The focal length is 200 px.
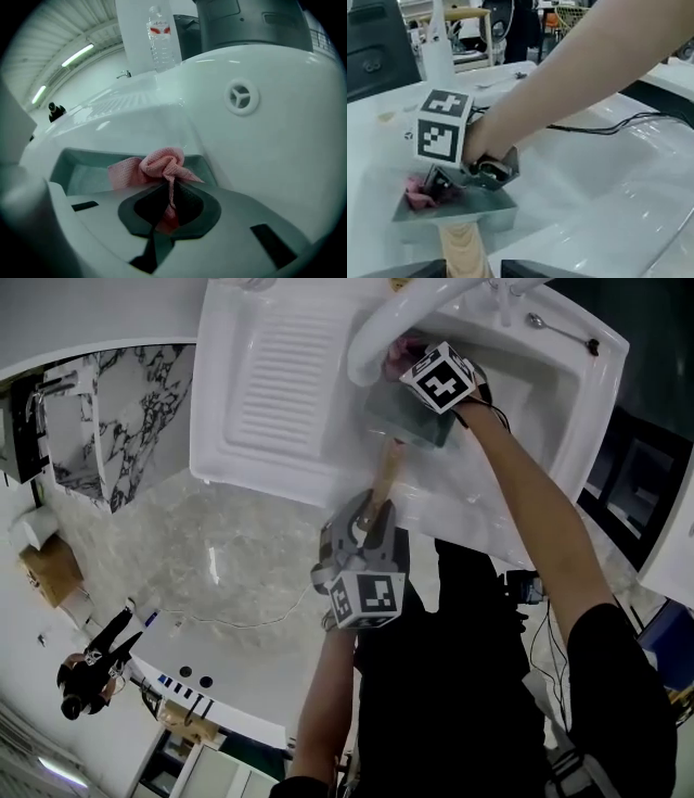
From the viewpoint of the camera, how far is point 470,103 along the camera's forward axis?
248 millimetres

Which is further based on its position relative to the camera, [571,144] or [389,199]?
[571,144]

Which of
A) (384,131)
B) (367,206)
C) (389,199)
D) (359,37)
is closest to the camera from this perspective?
(367,206)

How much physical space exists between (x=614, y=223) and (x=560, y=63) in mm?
159

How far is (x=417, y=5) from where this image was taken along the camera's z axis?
4650 mm

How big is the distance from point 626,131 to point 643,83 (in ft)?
1.600

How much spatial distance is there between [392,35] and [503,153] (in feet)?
1.926

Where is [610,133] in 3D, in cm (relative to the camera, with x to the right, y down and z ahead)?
(13.9, -1.1, 30.6)

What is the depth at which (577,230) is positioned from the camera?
0.145m

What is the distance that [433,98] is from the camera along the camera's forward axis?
23.6 cm

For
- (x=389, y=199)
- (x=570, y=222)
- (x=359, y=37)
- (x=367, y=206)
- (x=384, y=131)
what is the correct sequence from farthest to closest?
(x=359, y=37) → (x=384, y=131) → (x=389, y=199) → (x=367, y=206) → (x=570, y=222)

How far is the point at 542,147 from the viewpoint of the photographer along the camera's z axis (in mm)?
400

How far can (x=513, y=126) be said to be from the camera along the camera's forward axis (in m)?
0.242

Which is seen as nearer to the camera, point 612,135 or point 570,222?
point 570,222

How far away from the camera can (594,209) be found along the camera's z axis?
0.534 ft

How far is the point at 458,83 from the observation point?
42.5cm

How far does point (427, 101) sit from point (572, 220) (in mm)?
209

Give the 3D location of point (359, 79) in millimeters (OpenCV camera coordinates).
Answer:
(-496, -210, 492)

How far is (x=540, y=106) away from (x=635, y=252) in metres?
0.165

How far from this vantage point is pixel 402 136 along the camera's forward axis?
0.329 m

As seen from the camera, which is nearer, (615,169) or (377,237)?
(377,237)

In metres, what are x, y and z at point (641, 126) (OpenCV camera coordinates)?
(0.178, -0.021, 0.282)

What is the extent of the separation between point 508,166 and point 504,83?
232 mm
